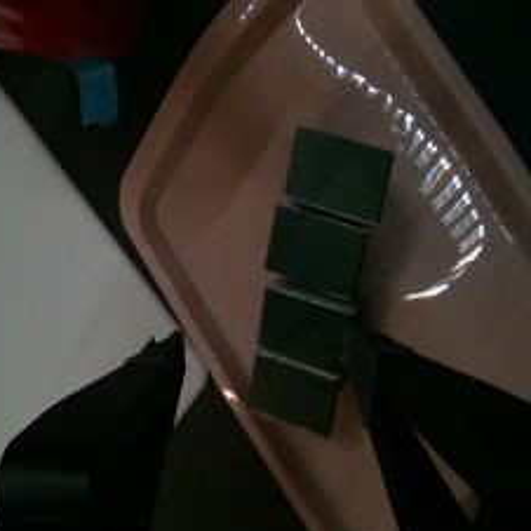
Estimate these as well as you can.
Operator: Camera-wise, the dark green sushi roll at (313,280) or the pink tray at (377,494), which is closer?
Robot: dark green sushi roll
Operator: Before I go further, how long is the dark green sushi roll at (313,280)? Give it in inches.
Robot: 1.5
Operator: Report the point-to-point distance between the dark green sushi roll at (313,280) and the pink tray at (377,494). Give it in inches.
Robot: 4.0
